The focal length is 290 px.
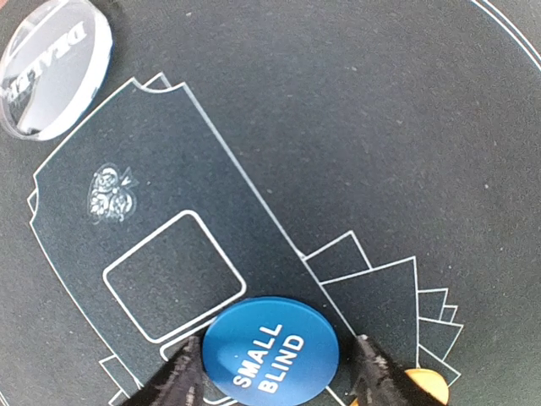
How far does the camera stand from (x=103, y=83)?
0.279ft

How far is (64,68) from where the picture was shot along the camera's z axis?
78 mm

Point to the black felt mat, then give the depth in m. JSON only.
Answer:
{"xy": [406, 127], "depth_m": 0.087}

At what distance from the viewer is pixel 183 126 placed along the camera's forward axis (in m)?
0.087

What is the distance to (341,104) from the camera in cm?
8.6

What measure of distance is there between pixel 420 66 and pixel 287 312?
0.096m

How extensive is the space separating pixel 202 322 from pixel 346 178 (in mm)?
69

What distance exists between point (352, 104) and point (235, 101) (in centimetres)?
3.7

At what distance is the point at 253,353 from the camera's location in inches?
3.45

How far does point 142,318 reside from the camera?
0.092 metres

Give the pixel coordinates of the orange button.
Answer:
[428,387]

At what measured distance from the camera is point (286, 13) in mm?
84

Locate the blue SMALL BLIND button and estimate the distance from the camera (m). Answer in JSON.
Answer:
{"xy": [270, 353], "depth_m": 0.088}

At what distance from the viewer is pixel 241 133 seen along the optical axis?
0.087m

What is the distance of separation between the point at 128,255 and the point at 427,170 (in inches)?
4.21

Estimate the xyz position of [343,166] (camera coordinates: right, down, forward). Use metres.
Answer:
(0.022, -0.011, 0.088)

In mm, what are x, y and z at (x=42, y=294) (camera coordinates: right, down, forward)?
(-100, 41, 91)

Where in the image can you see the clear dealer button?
(53,68)
